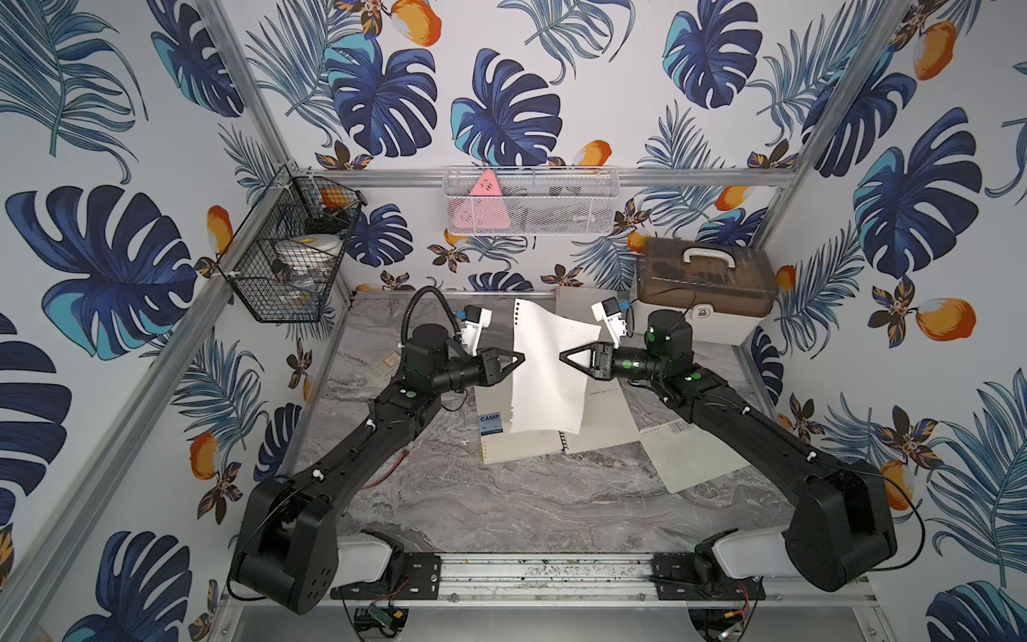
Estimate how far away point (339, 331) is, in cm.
120.9
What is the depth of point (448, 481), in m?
0.882
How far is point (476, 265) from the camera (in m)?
1.191
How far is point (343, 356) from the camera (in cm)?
110.3
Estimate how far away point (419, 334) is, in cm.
63.2
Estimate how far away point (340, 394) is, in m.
1.021
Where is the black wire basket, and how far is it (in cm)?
(284, 263), 83.6 cm
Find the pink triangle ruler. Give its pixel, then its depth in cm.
(473, 212), 89.2 cm
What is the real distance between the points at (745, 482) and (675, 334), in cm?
49.5
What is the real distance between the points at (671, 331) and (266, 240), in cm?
79.1
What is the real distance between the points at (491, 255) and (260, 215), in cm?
57.3
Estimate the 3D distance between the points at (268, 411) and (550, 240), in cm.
82.1
